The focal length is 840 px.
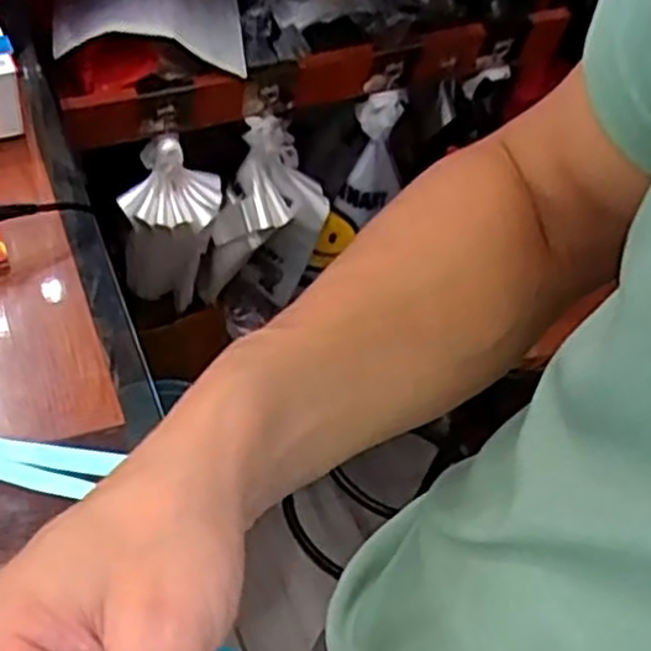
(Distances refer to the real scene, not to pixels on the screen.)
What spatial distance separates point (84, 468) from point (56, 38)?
619mm

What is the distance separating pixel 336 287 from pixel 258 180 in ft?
2.76

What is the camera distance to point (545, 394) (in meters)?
0.33

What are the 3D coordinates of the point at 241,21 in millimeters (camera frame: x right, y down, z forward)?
(-115, -376, 1140)

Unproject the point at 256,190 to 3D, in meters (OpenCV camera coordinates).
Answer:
(-0.098, -0.172, 1.154)

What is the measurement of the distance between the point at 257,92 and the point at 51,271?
1.755 ft

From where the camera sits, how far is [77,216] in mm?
624

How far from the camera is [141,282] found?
1167mm

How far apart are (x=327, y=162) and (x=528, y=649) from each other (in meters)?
1.44

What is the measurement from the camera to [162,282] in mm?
1179

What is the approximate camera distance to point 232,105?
1.09 m

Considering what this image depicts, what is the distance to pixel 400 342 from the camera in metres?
0.34

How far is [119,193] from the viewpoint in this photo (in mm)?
1094

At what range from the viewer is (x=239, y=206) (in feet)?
3.83

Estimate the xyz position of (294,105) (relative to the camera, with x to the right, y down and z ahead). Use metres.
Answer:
(-0.047, -0.267, 1.118)

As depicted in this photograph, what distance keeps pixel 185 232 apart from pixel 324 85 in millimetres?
248

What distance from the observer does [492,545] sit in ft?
0.98

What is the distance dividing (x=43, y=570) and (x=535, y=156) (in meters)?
0.26
